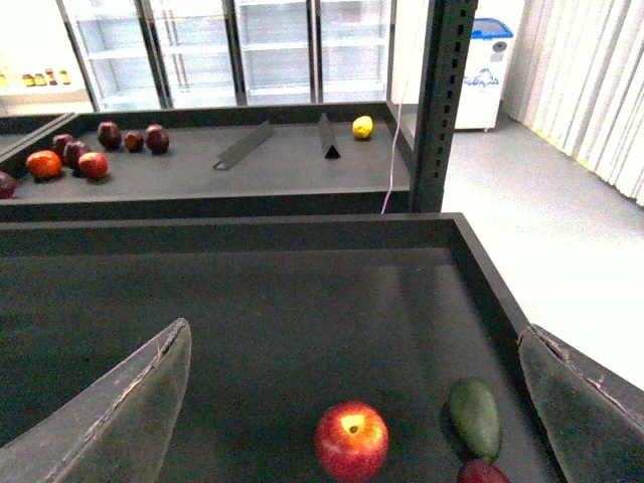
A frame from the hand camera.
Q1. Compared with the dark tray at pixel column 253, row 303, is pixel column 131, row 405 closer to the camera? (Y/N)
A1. Y.

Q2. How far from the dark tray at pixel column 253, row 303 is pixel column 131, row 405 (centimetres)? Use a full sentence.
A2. The real-world distance between pixel column 131, row 405 and the dark tray at pixel column 253, row 303 is approximately 63.4 centimetres.

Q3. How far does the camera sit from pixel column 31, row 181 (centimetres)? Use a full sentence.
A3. By my estimate, pixel column 31, row 181 is 114.4 centimetres from the camera.

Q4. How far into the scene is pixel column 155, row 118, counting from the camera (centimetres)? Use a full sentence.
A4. Pixel column 155, row 118 is at a depth of 148.1 centimetres.

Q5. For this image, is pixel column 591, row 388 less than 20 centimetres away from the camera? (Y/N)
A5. Y.

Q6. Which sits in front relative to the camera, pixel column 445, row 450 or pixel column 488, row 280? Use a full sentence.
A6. Of pixel column 488, row 280 and pixel column 445, row 450, the one nearer the lens is pixel column 445, row 450.

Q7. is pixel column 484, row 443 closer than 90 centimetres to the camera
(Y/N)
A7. Y.

